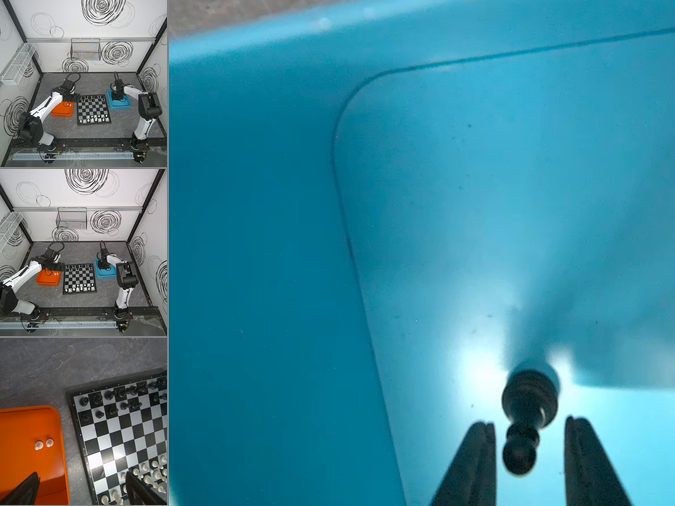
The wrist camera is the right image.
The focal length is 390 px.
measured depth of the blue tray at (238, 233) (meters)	0.083
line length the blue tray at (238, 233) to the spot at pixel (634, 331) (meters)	0.089
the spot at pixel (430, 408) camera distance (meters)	0.124
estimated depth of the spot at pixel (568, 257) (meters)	0.092
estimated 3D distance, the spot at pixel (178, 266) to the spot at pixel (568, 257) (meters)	0.075
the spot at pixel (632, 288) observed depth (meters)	0.087
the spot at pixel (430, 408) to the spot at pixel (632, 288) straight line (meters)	0.069
